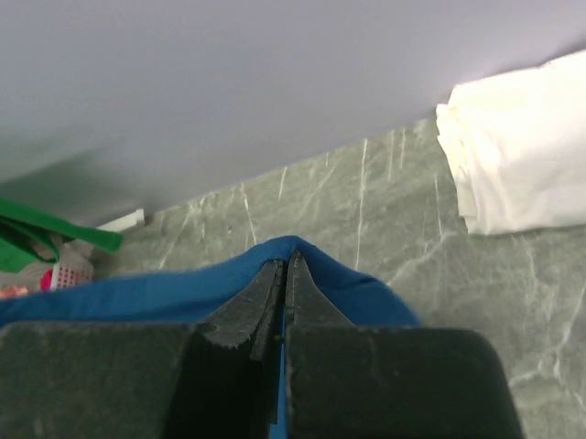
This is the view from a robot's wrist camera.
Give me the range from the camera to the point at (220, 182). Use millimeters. ~679mm.
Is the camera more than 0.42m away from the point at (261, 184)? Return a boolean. True
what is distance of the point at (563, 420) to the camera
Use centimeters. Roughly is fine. ~39cm.
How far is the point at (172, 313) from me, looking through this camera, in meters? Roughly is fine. ~0.16m.
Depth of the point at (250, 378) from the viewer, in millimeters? ~54mm.
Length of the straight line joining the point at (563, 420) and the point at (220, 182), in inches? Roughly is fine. ~24in.
